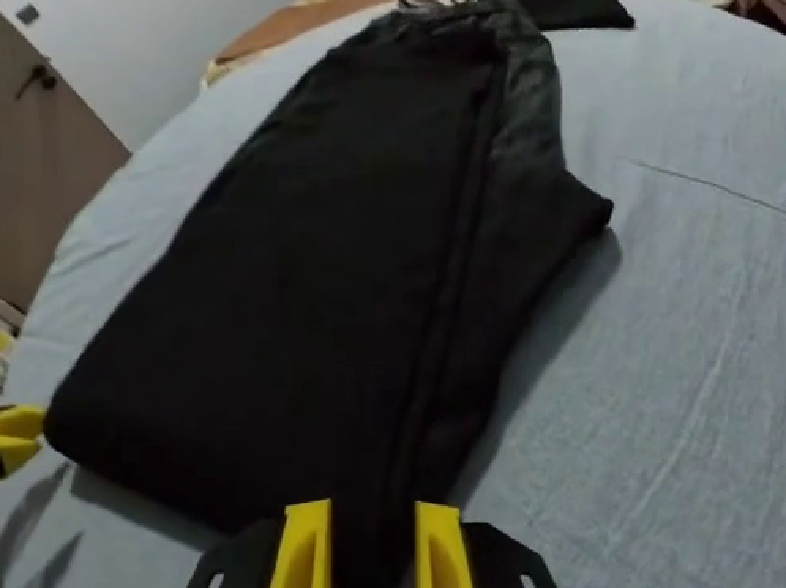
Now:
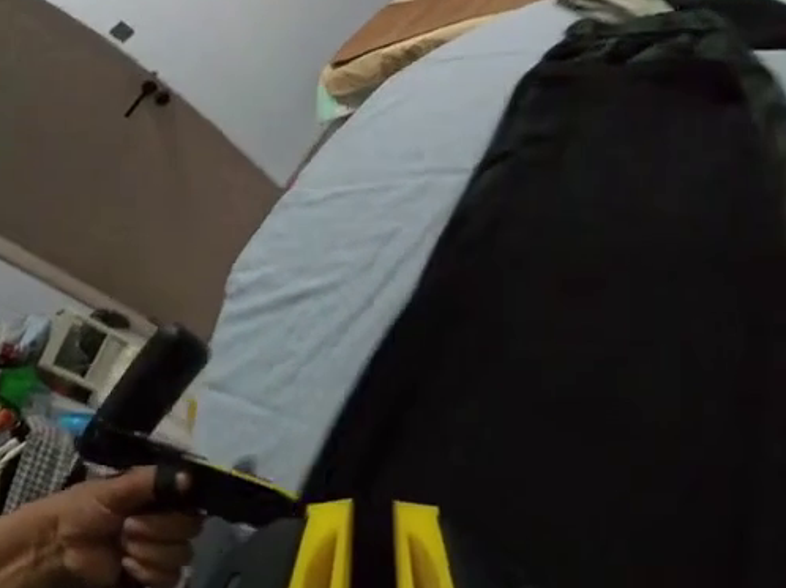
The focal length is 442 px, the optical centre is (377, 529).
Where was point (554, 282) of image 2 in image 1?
[277, 211]
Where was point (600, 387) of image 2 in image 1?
[288, 280]
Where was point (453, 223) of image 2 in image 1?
[222, 178]
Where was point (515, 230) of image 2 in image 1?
[263, 177]
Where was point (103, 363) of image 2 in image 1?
out of view
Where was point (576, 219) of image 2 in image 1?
[313, 163]
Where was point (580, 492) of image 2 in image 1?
[254, 361]
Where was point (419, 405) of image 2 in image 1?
[154, 318]
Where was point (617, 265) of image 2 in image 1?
[331, 191]
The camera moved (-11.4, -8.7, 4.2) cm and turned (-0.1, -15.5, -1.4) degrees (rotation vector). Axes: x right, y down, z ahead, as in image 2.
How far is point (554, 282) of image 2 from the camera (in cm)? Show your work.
In image 1: (277, 211)
Lens distortion: too large to triangulate
Depth ≈ 26.5 cm
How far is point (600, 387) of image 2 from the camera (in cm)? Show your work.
In image 1: (288, 280)
Lens distortion: too large to triangulate
Depth ≈ 23.6 cm
